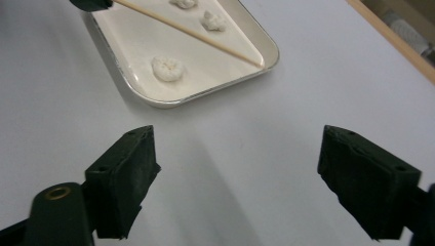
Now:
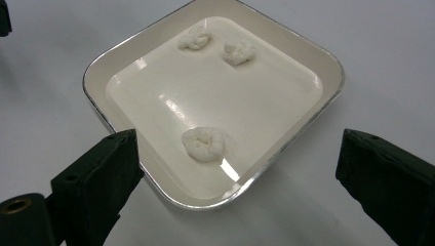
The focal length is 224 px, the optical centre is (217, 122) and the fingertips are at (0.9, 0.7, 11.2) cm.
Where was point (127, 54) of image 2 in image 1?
out of view
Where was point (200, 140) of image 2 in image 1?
[166, 65]
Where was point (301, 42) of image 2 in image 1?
[260, 33]
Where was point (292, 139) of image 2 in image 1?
[230, 82]
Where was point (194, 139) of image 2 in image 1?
[161, 63]
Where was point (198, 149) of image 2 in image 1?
[162, 69]
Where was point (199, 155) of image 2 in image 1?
[162, 73]
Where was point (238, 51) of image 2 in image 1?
[213, 20]
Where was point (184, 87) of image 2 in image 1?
[164, 30]
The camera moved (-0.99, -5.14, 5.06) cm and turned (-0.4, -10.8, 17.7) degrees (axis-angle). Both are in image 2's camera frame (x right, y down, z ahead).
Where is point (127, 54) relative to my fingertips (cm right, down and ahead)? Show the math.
In image 1: out of view, so can't triangulate
Estimated depth ≈ 18.7 cm
Right of the camera = (x - centre x) × depth / focal length = (127 - 217) × 18.7 / 224 = -7.5 cm
Down from the camera = (y - centre y) × depth / focal length = (54 - 122) × 18.7 / 224 = -5.7 cm
From the fingertips = (right, down, depth) - fingertips = (-7.5, -5.7, 18.7) - (0.9, 0.7, 11.2) = (-8.4, -6.4, 7.5) cm
Between the fingers? no
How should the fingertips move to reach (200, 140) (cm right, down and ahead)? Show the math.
In image 1: (166, 65)
Lens distortion: small
Corrected for the turn = (166, 65) rotated by (0.4, 10.8, -17.7) degrees = (194, 76)
Parallax in y = 76 - 140 = -64 px
Pixels from centre = 76 - 122 = -46 px
Depth = (focal length × move down - pixels from centre × move ahead) / parallax = (224 × (-5.14) - (-46) × 5.06) / (-64) = (-1151.36 - (-232.76)) / (-64) = -918.6 / (-64) = 14.4 cm
Right of the camera = (x - centre x) × depth / focal length = (200 - 217) × 14.4 / 224 = -1.1 cm
Down from the camera = (y - centre y) × depth / focal length = (140 - 122) × 14.4 / 224 = 1.2 cm
From the fingertips = (right, down, depth) - fingertips = (-1.1, 1.2, 14.4) - (0.9, 0.7, 11.2) = (-2.0, 0.5, 3.2) cm
Between the fingers? no
